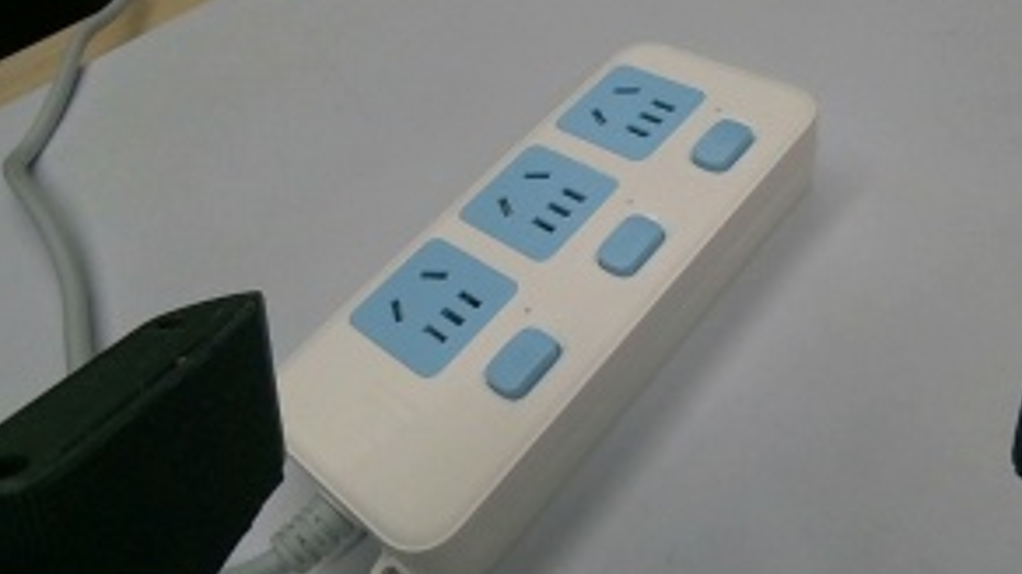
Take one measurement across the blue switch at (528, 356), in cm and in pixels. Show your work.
Real size ~ 1.7 cm
Endpoints: (495, 390), (547, 338)
Size in pixels = sqrt((547 - 495)**2 + (390 - 338)**2) = 74 px
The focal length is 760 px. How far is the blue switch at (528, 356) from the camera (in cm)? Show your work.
Depth = focal length * real size / size in pixels = 760 * 1.7 / 74 = 17.5 cm
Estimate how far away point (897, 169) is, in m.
0.23
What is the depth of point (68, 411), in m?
0.07
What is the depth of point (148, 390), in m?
0.07
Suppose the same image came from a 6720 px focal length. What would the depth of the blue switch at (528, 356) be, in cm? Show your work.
Depth = focal length * real size / size in pixels = 6720 * 1.7 / 74 = 154.4 cm
